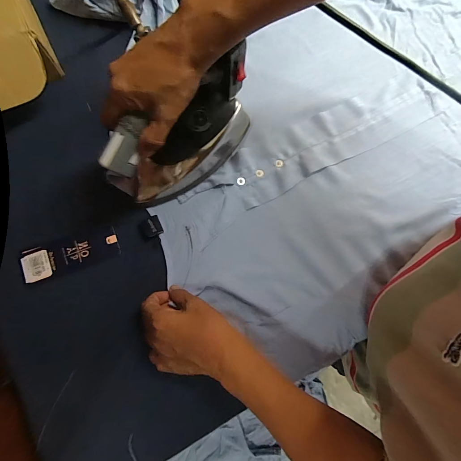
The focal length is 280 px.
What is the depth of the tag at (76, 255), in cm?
35.4
